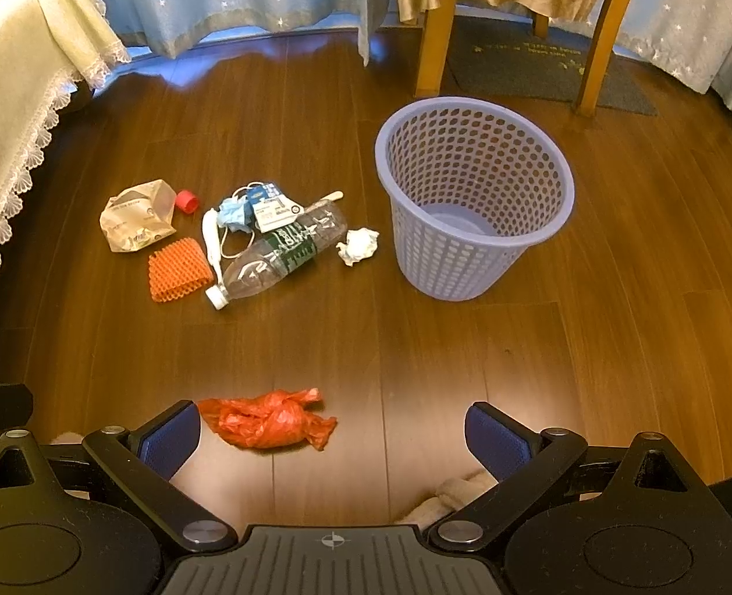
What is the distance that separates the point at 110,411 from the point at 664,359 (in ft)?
2.820

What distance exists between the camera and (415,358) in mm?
582

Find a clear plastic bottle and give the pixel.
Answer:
[281, 255]

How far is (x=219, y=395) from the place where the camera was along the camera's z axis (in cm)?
55.2

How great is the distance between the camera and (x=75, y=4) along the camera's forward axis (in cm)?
58.5

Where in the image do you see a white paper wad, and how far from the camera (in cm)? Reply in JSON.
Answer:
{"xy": [358, 245], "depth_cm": 63.2}

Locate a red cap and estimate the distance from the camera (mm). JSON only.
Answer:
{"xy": [187, 201], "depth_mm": 667}

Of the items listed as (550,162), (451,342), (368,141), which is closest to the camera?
(550,162)

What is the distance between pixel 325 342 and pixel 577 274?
0.417m

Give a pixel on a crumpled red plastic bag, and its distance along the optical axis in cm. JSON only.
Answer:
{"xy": [269, 418], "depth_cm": 49.7}

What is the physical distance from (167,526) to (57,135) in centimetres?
111.4

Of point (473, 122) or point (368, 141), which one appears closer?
point (473, 122)

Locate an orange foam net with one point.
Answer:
[175, 269]

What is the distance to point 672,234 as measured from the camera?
704 mm

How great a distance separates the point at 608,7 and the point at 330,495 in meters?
0.937

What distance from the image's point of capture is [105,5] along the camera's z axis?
0.747m

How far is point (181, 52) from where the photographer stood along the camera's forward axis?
2.782 feet

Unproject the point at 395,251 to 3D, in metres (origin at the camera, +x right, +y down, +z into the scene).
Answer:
(0.046, -0.069, 0.659)

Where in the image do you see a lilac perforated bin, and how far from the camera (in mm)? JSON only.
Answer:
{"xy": [473, 198], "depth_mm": 625}

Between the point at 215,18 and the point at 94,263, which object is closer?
the point at 94,263

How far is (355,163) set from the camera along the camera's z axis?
739 millimetres

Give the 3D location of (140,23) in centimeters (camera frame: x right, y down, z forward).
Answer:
(-54.4, -69.0, 81.9)

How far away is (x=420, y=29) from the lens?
3.194 feet
